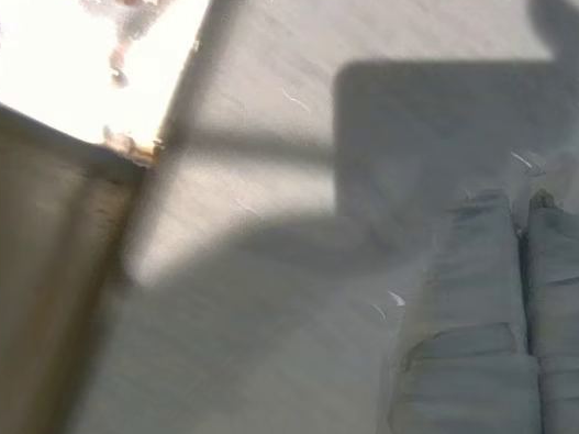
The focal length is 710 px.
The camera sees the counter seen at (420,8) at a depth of 140 millimeters.
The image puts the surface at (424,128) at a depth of 151 millimeters.
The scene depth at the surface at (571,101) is 143 millimeters.
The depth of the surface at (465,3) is 138 millimeters.
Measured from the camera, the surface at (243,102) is 155 millimeters away.
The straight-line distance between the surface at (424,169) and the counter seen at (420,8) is 34 millimeters.
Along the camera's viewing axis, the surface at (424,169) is 154 millimeters out.
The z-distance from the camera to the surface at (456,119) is 148 millimeters.
